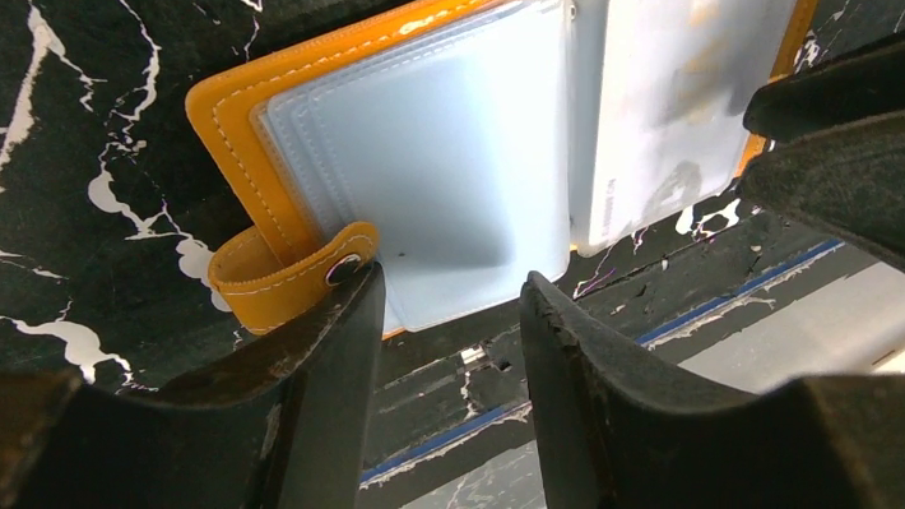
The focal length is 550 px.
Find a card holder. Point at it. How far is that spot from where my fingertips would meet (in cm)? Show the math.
Where the fingertips would meet: pixel (447, 274), depth ≈ 14.9 cm
Card holder: pixel (501, 123), depth ≈ 12.6 cm
Ahead = object depth - fingertip depth = 12.6 - 14.9 = -2.3 cm
Right of the fingertips ≈ 1.3 cm
Down from the fingertips ≈ -3.7 cm
Distance = √(ahead² + right² + down²) = √((-2.3)² + 1.3² + (-3.7)²) = 4.5 cm
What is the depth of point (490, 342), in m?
0.216
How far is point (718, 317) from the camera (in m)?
0.303
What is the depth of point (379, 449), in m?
0.234
